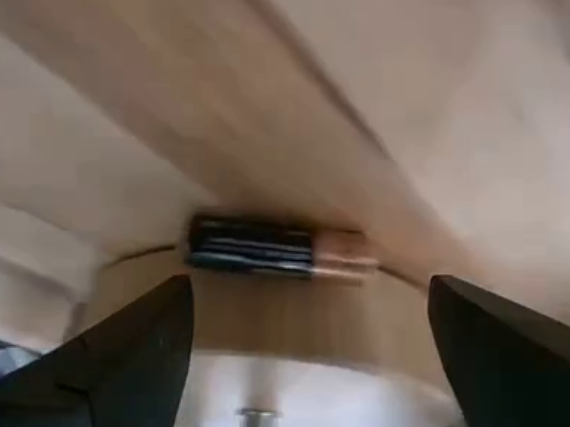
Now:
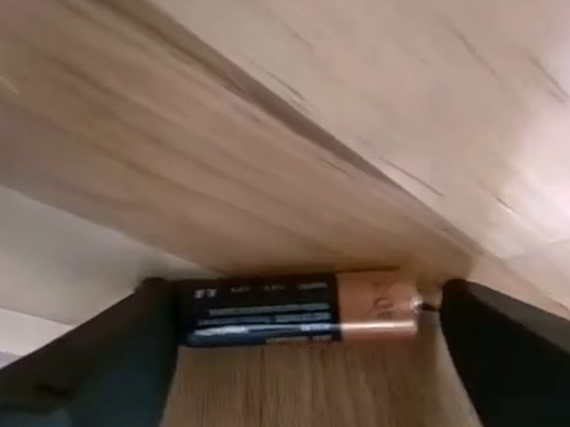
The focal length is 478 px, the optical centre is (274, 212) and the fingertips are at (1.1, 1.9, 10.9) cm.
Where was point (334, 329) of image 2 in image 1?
[307, 271]
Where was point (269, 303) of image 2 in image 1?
[261, 240]
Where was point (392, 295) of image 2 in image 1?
[355, 251]
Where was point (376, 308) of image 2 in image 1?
[341, 259]
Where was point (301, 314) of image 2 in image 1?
[284, 253]
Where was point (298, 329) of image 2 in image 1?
[279, 265]
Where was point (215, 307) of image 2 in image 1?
[219, 236]
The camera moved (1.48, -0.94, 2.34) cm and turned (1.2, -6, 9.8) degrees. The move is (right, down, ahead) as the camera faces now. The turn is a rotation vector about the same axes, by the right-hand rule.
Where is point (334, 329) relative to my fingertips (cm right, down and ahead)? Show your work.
Match in image 1: (307, 271)
Lens distortion: small
Without the rotation = (307, 271) rotated by (-1.2, 6, -9.8) degrees = (368, 271)
Parallax in y = 271 - 329 = -58 px
Pixels from centre = 271 - 212 = 59 px
Depth = (focal length × move down - pixels from centre × move ahead) / parallax = (478 × (-0.94) - 59 × 2.34) / (-58) = (-449.32 - 138.06) / (-58) = -587.38 / (-58) = 10.1 cm
Right of the camera = (x - centre x) × depth / focal length = (334 - 274) × 10.1 / 478 = 1.3 cm
Down from the camera = (y - centre y) × depth / focal length = (329 - 212) × 10.1 / 478 = 2.5 cm
Offset = (right, down, depth) - fingertips = (1.3, 2.5, 10.1) - (1.1, 1.9, 10.9) = (0.2, 0.6, -0.8) cm
Between the fingers? yes
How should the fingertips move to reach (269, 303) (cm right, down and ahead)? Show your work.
Match in image 1: (261, 240)
Lens distortion: small
Without the rotation = (261, 240) rotated by (-1.2, 6, -9.8) degrees = (317, 248)
Parallax in y = 248 - 303 = -55 px
Pixels from centre = 248 - 212 = 36 px
Depth = (focal length × move down - pixels from centre × move ahead) / parallax = (478 × (-0.94) - 36 × 2.34) / (-55) = (-449.32 - 84.24) / (-55) = -533.56 / (-55) = 9.7 cm
Right of the camera = (x - centre x) × depth / focal length = (269 - 274) × 9.7 / 478 = -0.1 cm
Down from the camera = (y - centre y) × depth / focal length = (303 - 212) × 9.7 / 478 = 1.8 cm
Offset = (right, down, depth) - fingertips = (-0.1, 1.8, 9.7) - (1.1, 1.9, 10.9) = (-1.2, -0.1, -1.2) cm
Between the fingers? yes
